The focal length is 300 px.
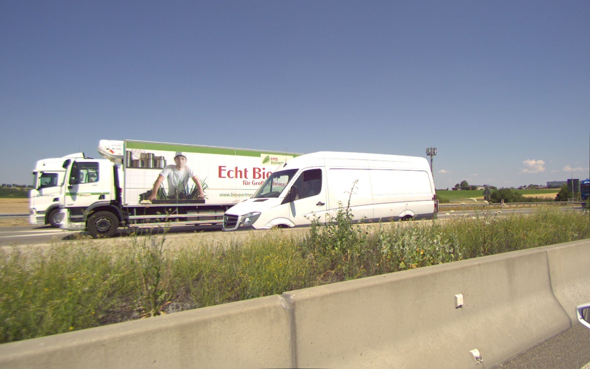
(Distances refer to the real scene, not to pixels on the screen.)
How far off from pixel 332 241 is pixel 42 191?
1836 centimetres

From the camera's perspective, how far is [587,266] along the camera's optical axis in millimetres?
4349

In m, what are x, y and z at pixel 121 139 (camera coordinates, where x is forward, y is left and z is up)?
(12.06, 7.00, 1.80)

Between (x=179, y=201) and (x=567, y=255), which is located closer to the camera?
(x=567, y=255)

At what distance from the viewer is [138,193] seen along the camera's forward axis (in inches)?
490

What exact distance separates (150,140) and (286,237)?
10.9 metres

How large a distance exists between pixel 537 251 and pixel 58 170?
2023cm

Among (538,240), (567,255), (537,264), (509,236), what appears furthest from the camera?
(509,236)

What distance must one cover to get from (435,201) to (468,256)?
6.93m

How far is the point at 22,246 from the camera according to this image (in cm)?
867

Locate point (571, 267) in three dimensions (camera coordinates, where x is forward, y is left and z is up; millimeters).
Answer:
(3977, -3599, -1024)

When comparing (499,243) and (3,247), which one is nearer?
(499,243)

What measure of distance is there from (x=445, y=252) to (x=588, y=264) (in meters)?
2.90

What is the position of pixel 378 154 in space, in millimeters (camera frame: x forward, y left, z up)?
(8980, -2414, 912)

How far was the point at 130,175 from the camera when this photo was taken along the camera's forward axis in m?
12.0

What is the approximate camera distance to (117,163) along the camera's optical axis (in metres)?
11.7

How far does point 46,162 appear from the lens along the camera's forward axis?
635 inches

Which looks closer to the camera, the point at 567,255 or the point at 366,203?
the point at 567,255

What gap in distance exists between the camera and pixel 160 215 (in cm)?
234

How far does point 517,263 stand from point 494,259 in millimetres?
458

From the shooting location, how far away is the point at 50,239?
1028 centimetres

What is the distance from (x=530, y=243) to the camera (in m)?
4.34

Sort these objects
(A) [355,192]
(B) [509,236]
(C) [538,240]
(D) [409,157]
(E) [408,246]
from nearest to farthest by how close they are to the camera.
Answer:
(E) [408,246] < (C) [538,240] < (B) [509,236] < (A) [355,192] < (D) [409,157]
